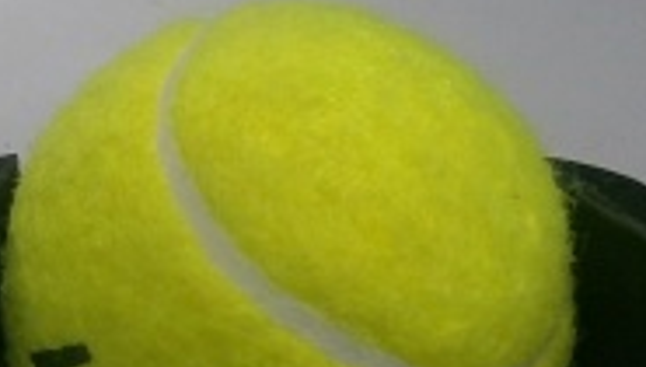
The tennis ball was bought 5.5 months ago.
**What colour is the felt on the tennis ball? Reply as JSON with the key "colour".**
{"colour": "yellow"}

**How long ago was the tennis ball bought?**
5.5 months ago

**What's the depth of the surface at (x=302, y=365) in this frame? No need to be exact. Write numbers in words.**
seven centimetres

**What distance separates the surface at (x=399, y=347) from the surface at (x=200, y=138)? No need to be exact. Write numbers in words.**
three centimetres

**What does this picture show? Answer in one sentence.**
A close-up of a fuzzy tennis ball with a curved seam, with dark objects partly visible on either side and a plain grey surface behind it.

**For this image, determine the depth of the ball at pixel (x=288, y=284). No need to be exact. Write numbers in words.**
seven centimetres

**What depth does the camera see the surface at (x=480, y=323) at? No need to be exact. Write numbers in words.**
eight centimetres

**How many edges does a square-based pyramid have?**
Eight edges

